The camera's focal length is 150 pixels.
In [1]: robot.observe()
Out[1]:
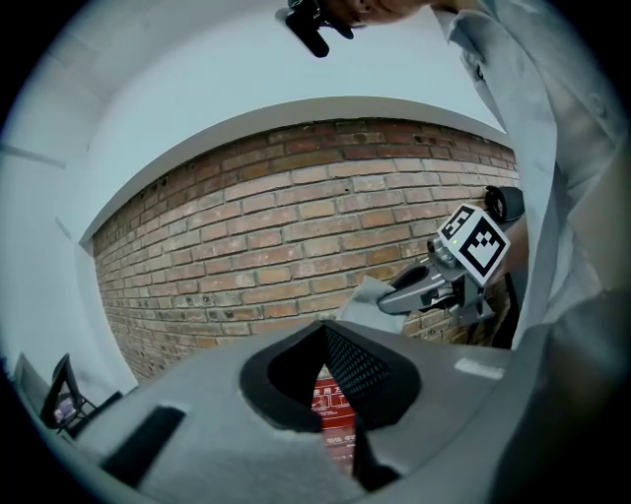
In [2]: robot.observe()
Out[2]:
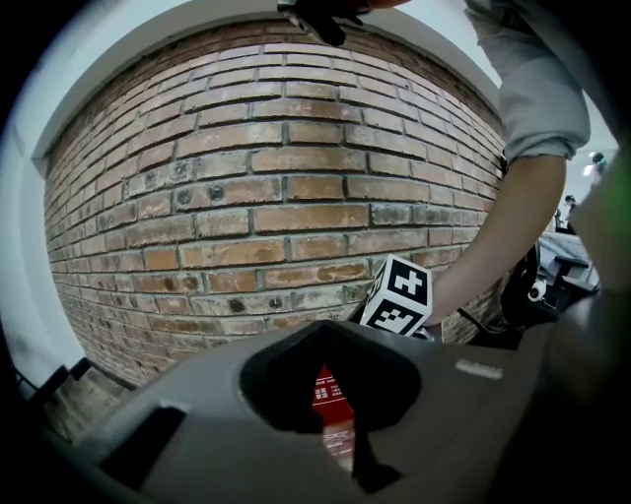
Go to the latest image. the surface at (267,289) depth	29.9 cm
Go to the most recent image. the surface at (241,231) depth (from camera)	26.9 cm
